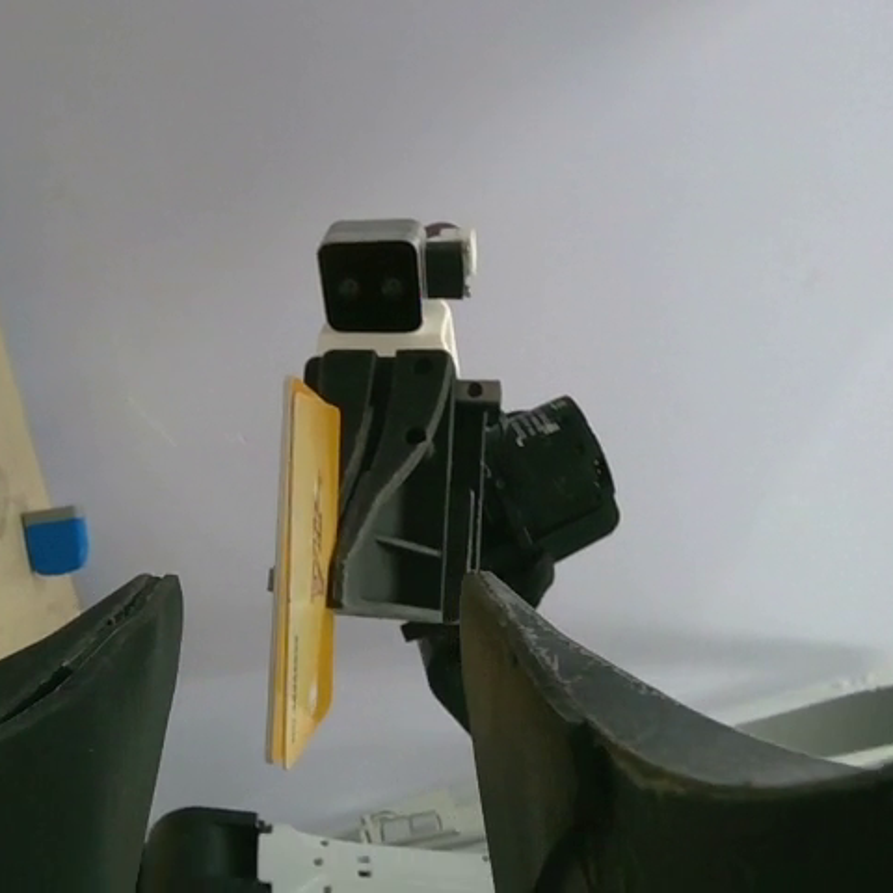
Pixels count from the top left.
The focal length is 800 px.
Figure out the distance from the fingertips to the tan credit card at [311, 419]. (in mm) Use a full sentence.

From the end effector fingertips to the tan credit card at [311, 419] it is 64 mm.

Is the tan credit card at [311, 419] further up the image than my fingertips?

Yes.

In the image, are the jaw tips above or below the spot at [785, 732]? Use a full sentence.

The jaw tips appear above the spot at [785, 732] in the image.

